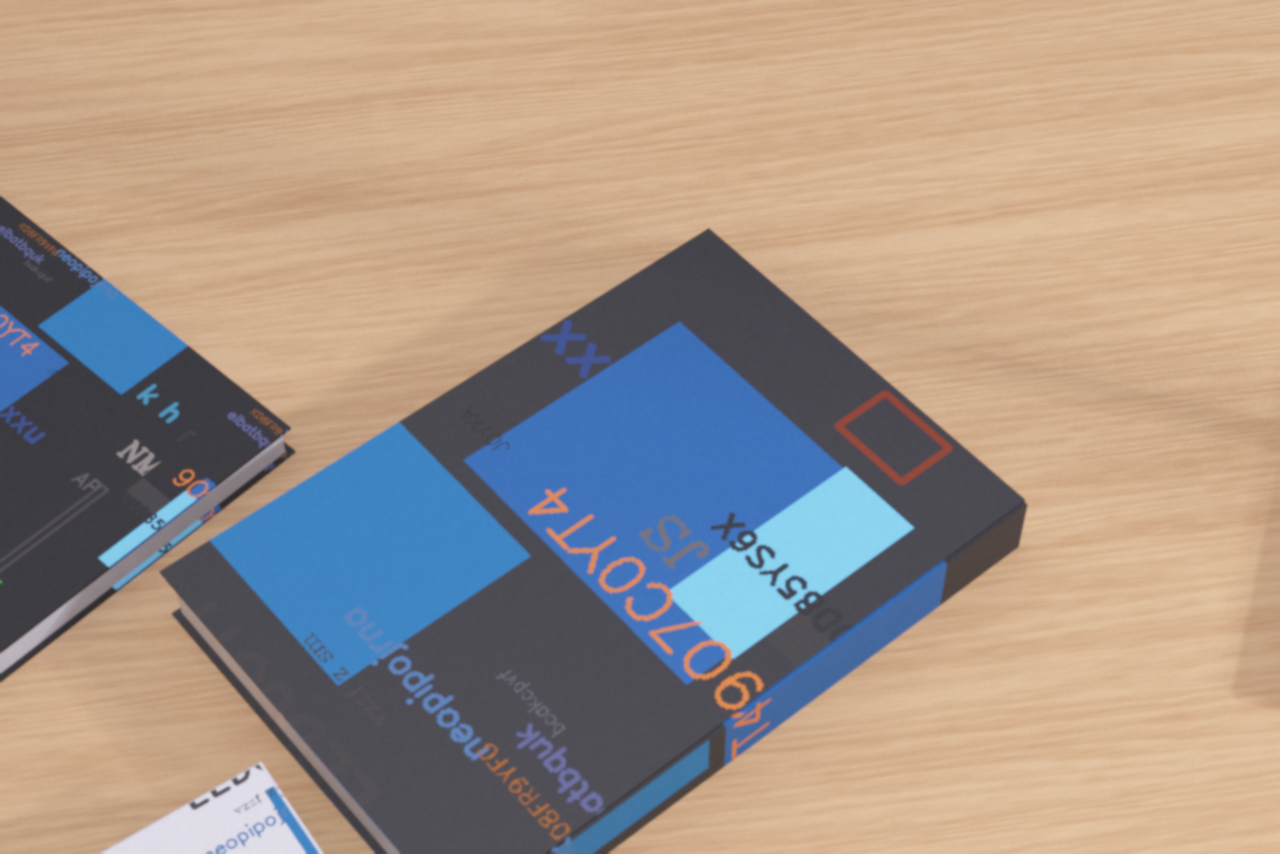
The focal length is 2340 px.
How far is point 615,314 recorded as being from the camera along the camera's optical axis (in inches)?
23.70

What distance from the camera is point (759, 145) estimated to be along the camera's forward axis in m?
0.67

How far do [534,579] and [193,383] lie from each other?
0.366ft

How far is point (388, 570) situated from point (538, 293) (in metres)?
0.11

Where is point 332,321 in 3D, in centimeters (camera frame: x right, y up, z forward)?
(-8.2, 2.8, 62.6)

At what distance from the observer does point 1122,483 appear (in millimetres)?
591

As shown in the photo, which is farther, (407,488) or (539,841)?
(407,488)

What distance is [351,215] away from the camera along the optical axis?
25.58 inches

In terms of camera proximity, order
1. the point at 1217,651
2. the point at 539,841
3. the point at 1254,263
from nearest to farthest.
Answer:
the point at 539,841 < the point at 1217,651 < the point at 1254,263

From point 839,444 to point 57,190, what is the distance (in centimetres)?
23.8

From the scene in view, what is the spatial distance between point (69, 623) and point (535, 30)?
0.24m

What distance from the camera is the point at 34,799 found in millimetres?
537

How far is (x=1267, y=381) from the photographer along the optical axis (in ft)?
2.01

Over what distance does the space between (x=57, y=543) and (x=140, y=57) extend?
18.3 centimetres

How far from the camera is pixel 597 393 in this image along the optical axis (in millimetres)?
586

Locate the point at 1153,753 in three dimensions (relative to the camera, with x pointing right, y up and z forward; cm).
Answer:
(11.9, -7.6, 54.3)

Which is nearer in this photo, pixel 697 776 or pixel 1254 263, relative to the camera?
pixel 697 776

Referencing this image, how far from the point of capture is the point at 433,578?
552mm

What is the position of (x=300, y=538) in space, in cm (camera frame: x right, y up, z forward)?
(-8.1, -2.7, 55.9)

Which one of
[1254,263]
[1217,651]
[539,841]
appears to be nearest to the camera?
[539,841]

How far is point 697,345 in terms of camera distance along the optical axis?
595 mm

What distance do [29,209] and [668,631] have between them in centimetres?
23.4
